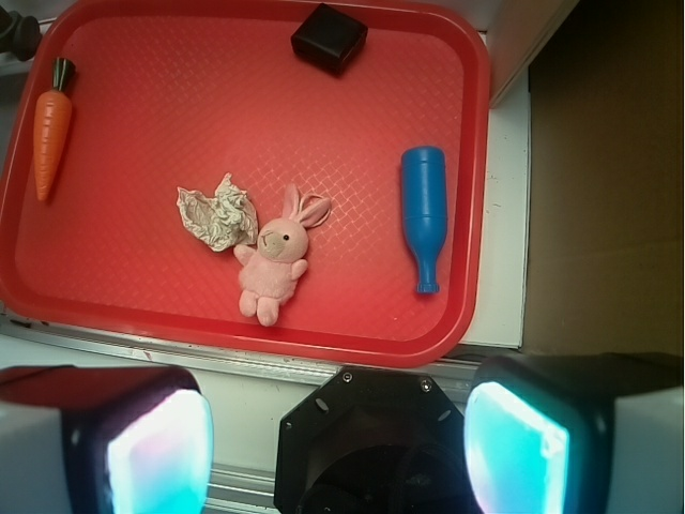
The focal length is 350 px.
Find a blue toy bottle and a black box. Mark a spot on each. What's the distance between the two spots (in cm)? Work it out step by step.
Blue toy bottle: pixel (424, 212), depth ≈ 25.7 cm
Black box: pixel (329, 38), depth ≈ 27.9 cm
Gap in the image plane ≈ 16.1 cm
Depth gap = 27.9 − 25.7 = 2.2 cm
Straight-line distance = √(gap in the image plane² + depth gap²) = √(16.1² + 2.2²) = 16.2 cm
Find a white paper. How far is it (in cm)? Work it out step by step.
Location: (218, 212)
Edge pixels: (183, 225), (253, 205)
Apparent span = √((253 − 183)² + (225 − 205)²) = 73 px
Real span ≈ 5.2 cm
Distance from the camera = focal length × real span ÷ apparent span = 350 × 5.2 ÷ 73 = 24.9 cm
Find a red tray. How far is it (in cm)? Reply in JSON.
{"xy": [161, 63], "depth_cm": 30.4}
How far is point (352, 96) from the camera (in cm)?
29.4
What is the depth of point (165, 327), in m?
0.271
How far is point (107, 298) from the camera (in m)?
0.288
